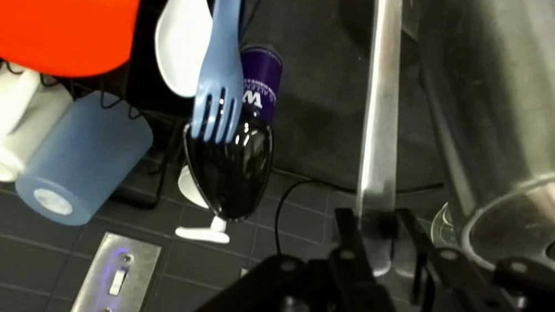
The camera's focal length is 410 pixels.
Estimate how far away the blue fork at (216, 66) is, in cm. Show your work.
Actual size ≈ 2.4 cm
Edge pixels: (202, 64), (242, 70)
Size in pixels = √((242 − 202)² + (70 − 64)²) = 40 px
Distance = focal length × actual size ÷ size in pixels = 410 × 2.4 ÷ 40 = 24.6 cm
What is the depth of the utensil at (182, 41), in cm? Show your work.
Actual size ≈ 2.8 cm
Edge pixels: (154, 35), (207, 48)
Size in pixels = √((207 − 154)² + (48 − 35)²) = 55 px
Distance = focal length × actual size ÷ size in pixels = 410 × 2.8 ÷ 55 = 20.9 cm
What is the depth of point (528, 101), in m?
0.19
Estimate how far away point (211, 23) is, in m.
0.23
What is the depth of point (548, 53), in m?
0.20
